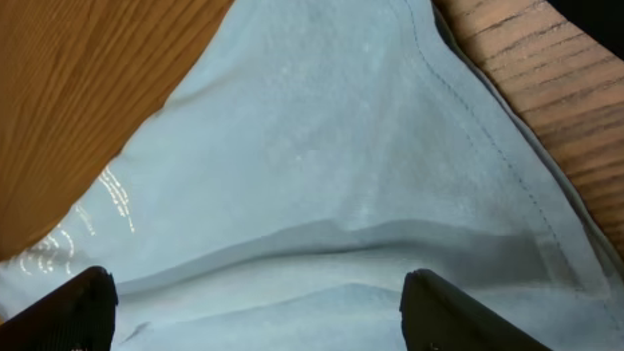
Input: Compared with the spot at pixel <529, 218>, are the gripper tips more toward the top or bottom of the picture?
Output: bottom
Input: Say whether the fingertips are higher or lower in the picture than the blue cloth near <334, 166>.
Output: lower
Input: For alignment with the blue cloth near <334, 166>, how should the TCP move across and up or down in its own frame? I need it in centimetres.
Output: 3.6 cm to the right / 2.9 cm down
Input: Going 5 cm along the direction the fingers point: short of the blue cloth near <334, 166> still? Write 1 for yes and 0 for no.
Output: 1
